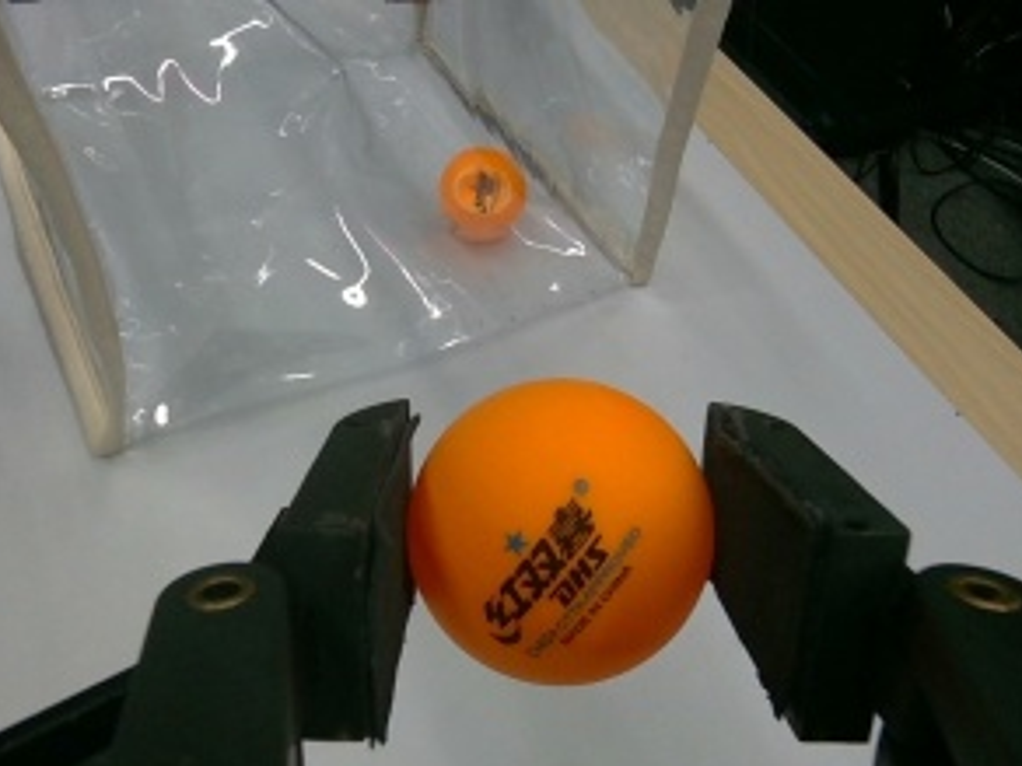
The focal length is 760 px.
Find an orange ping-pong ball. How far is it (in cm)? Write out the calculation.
Location: (484, 183)
Endpoints: (481, 148), (481, 239)
Size in the image = 239 - 148 = 91 px
Physical size ≈ 3.9 cm
Depth = focal length · physical size / size in the image = 760 · 3.9 / 91 = 32.6 cm
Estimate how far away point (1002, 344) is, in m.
0.410
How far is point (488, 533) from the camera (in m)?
0.086
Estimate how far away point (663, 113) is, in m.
0.291
